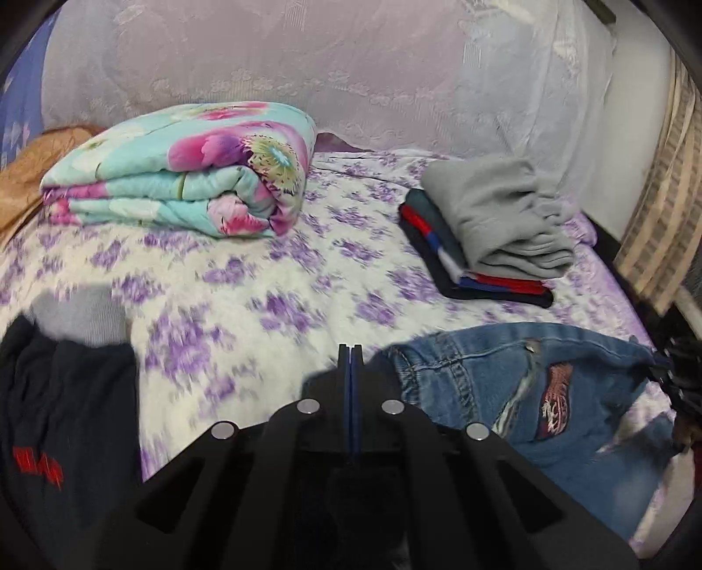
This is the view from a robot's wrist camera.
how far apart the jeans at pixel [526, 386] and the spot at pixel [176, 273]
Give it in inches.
11.0
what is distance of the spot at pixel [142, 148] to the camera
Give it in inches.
8.6
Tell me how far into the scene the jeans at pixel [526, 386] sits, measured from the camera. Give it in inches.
4.6
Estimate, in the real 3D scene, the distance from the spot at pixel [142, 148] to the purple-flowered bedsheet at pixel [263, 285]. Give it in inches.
9.3
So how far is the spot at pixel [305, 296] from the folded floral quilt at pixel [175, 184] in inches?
7.8
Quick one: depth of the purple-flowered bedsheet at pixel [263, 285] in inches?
8.9
